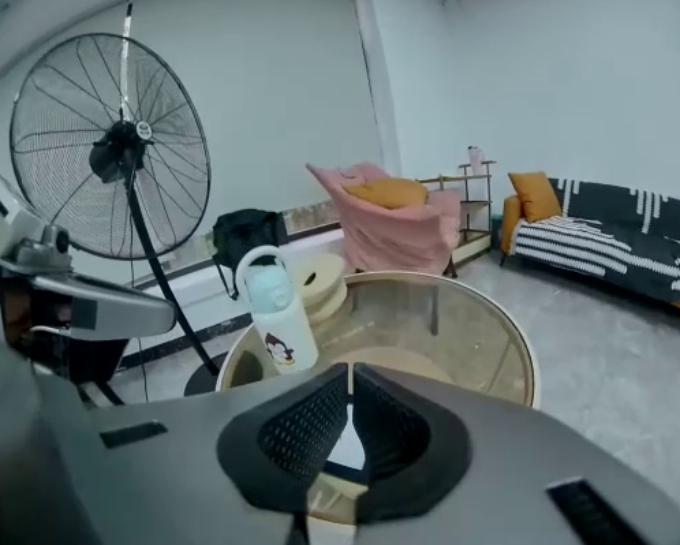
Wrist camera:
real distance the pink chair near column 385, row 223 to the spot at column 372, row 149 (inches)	37.4
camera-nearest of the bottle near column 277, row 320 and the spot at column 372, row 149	bottle near column 277, row 320
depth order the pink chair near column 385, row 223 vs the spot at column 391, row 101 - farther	spot at column 391, row 101
